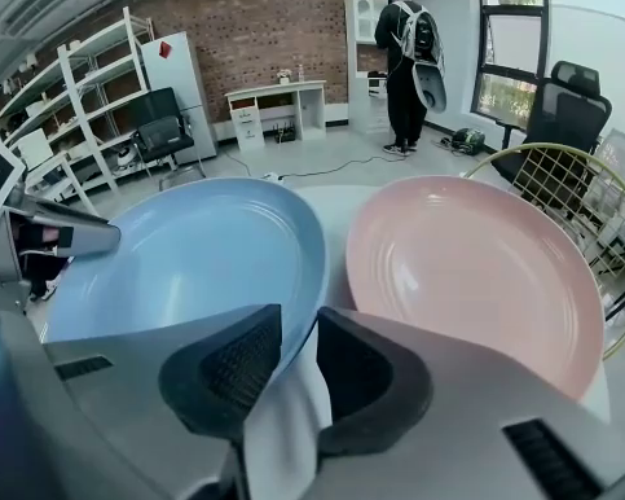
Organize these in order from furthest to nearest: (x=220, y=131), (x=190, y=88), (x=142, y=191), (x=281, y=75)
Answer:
(x=220, y=131), (x=281, y=75), (x=142, y=191), (x=190, y=88)

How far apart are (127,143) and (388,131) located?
358.1cm

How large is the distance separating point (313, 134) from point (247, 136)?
84.6cm

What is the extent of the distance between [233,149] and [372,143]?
176.5 cm

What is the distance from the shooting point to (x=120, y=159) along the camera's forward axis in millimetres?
1622

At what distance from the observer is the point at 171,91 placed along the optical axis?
4.019 feet

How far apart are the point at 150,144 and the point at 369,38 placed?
290.3 cm

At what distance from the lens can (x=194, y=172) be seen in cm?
180.1

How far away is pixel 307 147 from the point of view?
6.758 feet

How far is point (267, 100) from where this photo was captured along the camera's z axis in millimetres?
2104

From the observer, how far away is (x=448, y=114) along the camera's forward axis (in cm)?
213.7

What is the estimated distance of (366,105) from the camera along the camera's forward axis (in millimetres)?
2048

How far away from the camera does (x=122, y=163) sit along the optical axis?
1.65 m

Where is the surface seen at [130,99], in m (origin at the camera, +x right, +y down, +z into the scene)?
(-1.904, -1.483, 1.157)

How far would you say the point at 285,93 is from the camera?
2108 mm

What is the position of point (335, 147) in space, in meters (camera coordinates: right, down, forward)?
(0.281, -1.152, 2.020)

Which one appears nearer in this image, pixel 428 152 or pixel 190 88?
pixel 190 88

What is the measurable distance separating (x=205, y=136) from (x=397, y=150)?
2.16 metres

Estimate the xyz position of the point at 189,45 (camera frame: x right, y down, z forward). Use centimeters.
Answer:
(-123.2, -200.5, 109.3)

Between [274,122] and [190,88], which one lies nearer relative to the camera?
[190,88]

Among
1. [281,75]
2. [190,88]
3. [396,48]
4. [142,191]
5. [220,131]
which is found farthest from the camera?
[220,131]

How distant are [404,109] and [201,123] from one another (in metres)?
2.16
